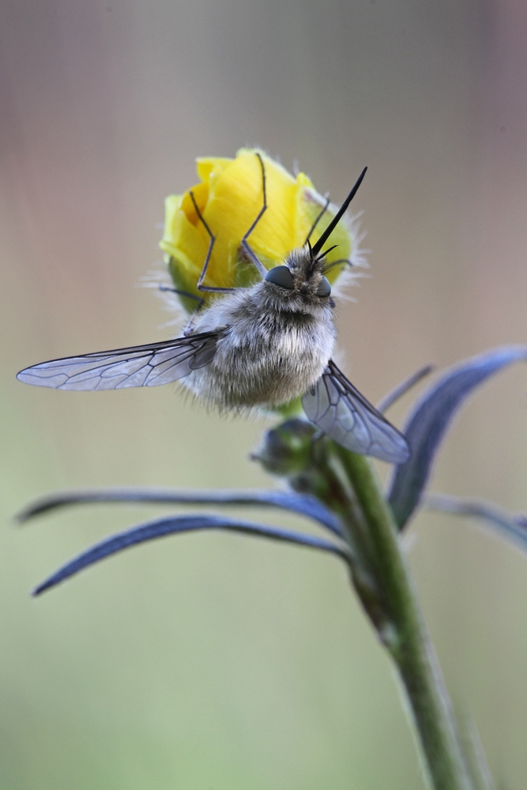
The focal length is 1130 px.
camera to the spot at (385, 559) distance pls 0.057 m
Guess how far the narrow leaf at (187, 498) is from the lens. 0.063 m
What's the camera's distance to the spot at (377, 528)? 0.058 m
